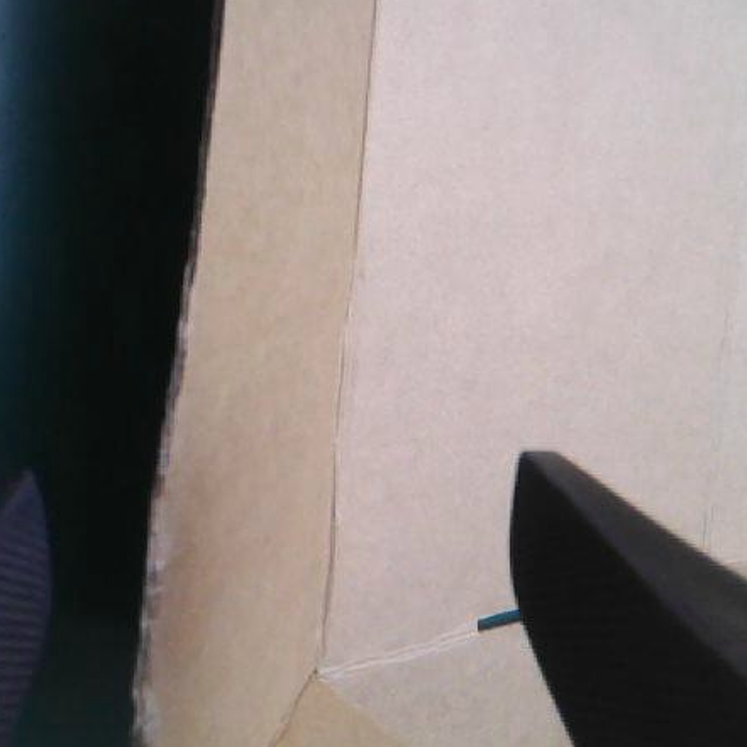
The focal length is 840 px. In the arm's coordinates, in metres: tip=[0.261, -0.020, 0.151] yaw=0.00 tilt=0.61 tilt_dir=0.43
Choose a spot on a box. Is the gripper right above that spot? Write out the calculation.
Box: pixel (547, 243)
Where the gripper would land: (75, 406)
Gap right in the image ≈ 0.161 m
Gap up in the image ≈ 0.029 m
Image right, in the arm's axes = (cos(yaw), sin(yaw)) = (cos(0.00), sin(0.00)) = (1.000, 0.000)
Image up, in the arm's axes = (-sin(yaw), cos(yaw)) = (0.000, 1.000)
Move = gap right × image right + gap up × image up = 0.161 × (1.000, 0.000) + 0.029 × (0.000, 1.000) = (0.161, 0.029) m
Goal = tip + move = (0.261, -0.020) + (0.161, 0.029) = (0.422, 0.009) m
Length of the move = √(0.161² + 0.029²) = 0.164 m
Lined up (within 0.02 m)? 0.164 ≥ 0.02, so no
